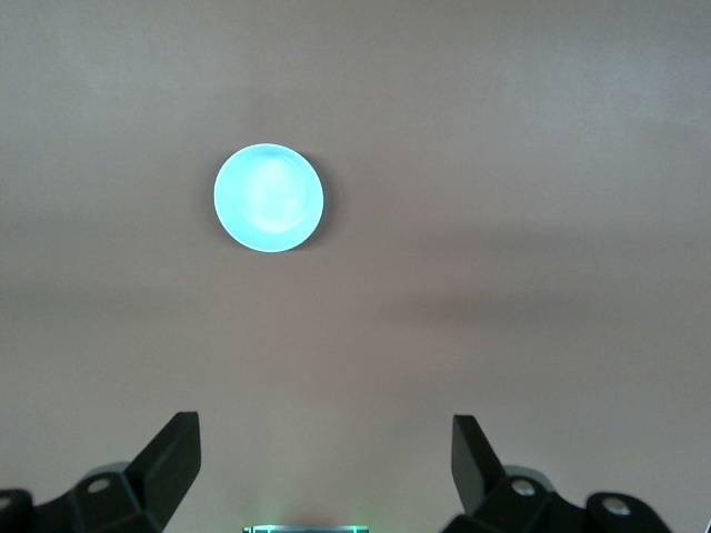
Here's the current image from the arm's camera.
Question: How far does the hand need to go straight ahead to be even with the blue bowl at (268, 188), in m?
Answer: 0.365

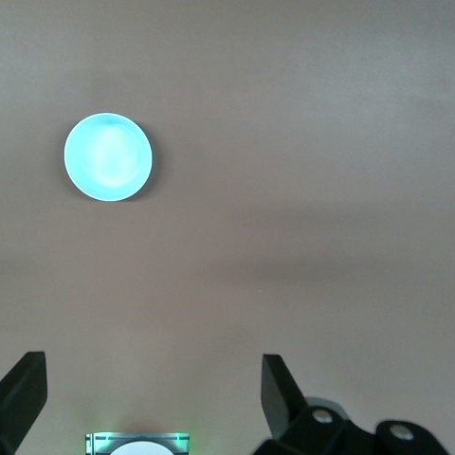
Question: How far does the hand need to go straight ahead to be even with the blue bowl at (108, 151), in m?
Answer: 0.397

